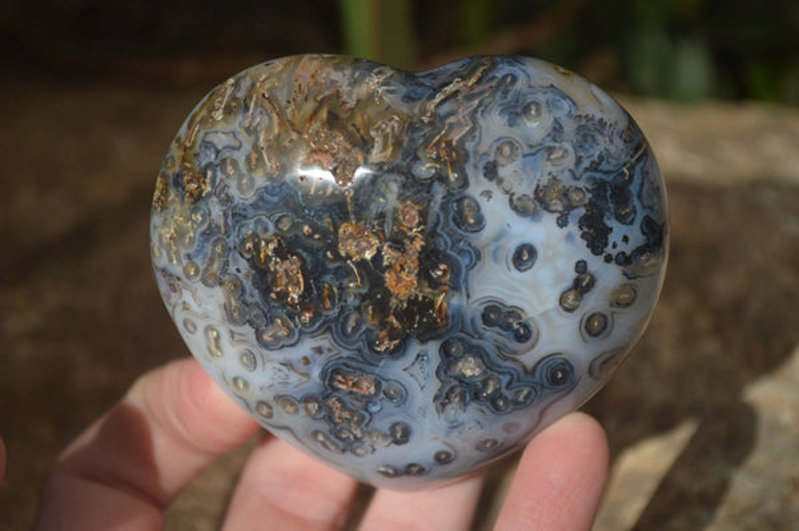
the polished agate heart distance from lens (centimetres) = 24.4
the point at [301, 165] z distance from camera (centimetres) = 24.5
the point at [204, 348] z-depth (centimetres) = 26.3
straight-line distance the point at [514, 328] to the polished agate heart near [410, 256] (centimetres) = 2.4
measured depth of the point at [574, 450] (centimetres) = 26.0
the point at [514, 328] observed depth (centimetres) = 24.8
